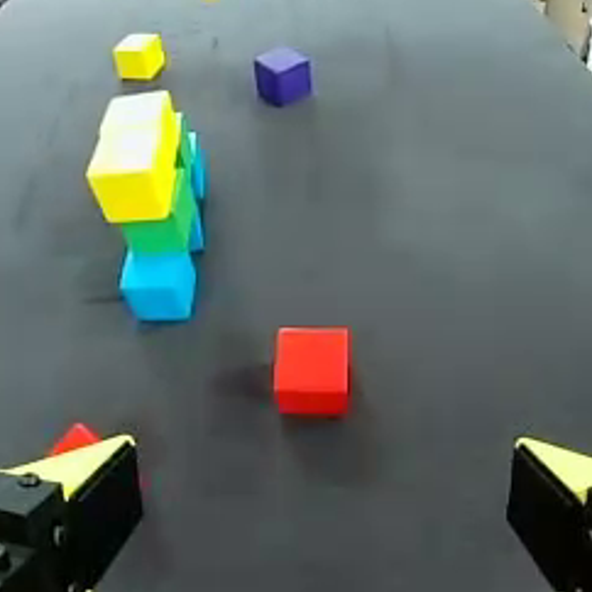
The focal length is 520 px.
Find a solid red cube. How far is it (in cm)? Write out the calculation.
Position in the image: (311, 355)
Edges: (311, 329), (311, 414)
Size in pixels = 414 - 329 = 85 px
Physical size: about 3.8 cm
Distance = focal length * physical size / size in pixels = 520 * 3.8 / 85 = 23.2 cm
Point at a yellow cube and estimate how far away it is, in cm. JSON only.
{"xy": [133, 162], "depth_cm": 20.7}
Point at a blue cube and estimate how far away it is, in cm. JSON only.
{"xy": [155, 282], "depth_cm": 24.0}
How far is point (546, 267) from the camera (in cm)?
27.8
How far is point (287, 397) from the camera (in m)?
0.216
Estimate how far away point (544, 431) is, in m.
0.219
